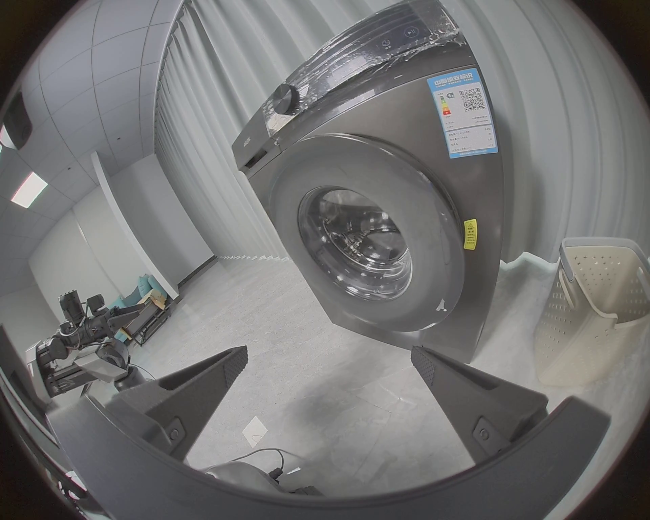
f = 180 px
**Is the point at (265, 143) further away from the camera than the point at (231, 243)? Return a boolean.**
False

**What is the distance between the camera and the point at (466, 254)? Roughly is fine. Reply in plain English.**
Relative to the camera, the point at (466, 254) sits at a depth of 0.25 meters.

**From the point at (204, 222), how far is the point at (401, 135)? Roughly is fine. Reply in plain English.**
Measured point to point, the point at (204, 222) and the point at (401, 135) are 3.09 meters apart.

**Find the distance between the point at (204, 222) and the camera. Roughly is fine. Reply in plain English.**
Seen from the camera, the point at (204, 222) lies at a depth of 2.47 meters.

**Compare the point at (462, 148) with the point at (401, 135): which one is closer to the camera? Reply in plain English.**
Between the point at (462, 148) and the point at (401, 135), the lens is nearest to the point at (462, 148).

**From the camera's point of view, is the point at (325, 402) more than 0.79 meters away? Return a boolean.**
False

